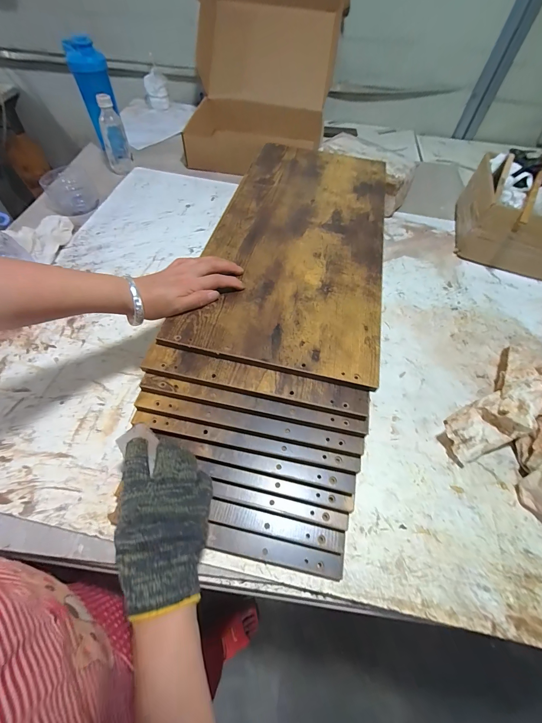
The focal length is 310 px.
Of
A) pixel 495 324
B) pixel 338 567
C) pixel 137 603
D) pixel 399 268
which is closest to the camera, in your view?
pixel 137 603

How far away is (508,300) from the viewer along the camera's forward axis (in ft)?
2.089

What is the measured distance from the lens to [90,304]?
1.116ft

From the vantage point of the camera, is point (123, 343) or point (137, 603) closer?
point (137, 603)

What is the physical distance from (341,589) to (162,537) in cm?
21.5

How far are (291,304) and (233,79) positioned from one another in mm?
1109

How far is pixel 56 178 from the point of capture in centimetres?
72.1

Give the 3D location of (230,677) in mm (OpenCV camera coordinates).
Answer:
(-126, 973, 941)

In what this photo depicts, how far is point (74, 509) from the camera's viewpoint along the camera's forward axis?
37.6 centimetres

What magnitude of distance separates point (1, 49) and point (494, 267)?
5.989 feet

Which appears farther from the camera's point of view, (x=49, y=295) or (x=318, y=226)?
(x=318, y=226)

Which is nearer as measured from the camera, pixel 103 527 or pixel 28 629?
pixel 28 629

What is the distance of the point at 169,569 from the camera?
27.3 centimetres

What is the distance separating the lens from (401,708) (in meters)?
0.918

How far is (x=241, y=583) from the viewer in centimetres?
35.4

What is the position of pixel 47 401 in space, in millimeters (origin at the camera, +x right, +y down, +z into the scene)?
(-333, 59, 455)

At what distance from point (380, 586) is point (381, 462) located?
0.471 ft

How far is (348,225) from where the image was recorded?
0.532 m

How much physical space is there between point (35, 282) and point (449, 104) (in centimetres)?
133.4

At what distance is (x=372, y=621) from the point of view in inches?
39.69

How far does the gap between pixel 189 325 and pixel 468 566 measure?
449mm

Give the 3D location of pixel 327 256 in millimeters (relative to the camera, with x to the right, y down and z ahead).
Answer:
(90, -166, 483)

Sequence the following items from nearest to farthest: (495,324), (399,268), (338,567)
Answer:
1. (338,567)
2. (495,324)
3. (399,268)
